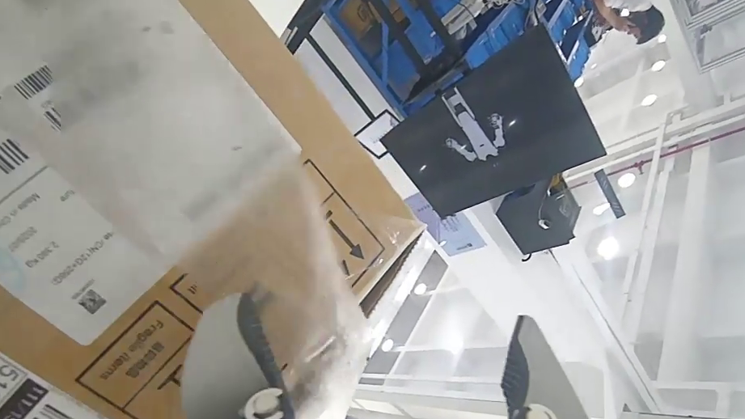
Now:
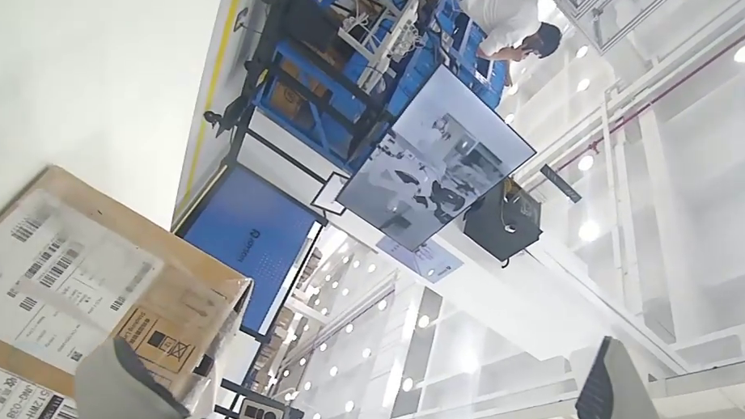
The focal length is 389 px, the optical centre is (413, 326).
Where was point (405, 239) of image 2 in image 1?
[438, 202]
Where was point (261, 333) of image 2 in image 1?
hidden
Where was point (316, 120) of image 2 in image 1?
[383, 48]
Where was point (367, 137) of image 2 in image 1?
[435, 83]
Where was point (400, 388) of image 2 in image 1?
[379, 346]
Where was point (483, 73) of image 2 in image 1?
[565, 53]
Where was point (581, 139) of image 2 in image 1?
[629, 154]
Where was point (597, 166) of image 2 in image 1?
[637, 186]
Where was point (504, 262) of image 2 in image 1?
[526, 256]
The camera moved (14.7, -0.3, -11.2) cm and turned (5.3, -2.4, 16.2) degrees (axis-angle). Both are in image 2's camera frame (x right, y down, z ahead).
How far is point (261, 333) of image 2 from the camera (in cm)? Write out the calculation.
In image 1: hidden, so can't triangulate
Estimated depth ≈ 349.2 cm
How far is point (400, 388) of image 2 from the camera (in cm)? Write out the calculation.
In image 1: (379, 346)
Lens distortion: small
Corrected for the turn = (379, 346) rotated by (-5.3, 2.4, -16.2) degrees = (407, 388)
Disparity in x = 407 - 400 = 7 px, too small to triangulate
Estimated depth ≈ 662.0 cm
